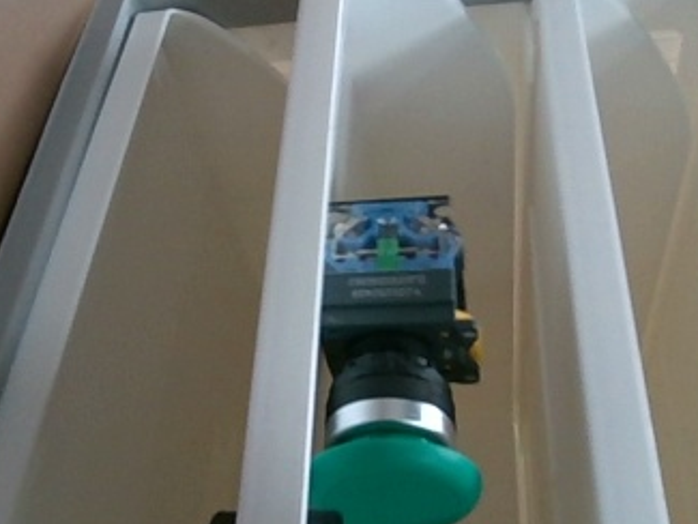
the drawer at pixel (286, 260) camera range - 17.6 cm
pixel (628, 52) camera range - 27.8 cm
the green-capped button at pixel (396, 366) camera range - 18.0 cm
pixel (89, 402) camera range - 21.1 cm
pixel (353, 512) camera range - 17.4 cm
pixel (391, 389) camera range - 17.4 cm
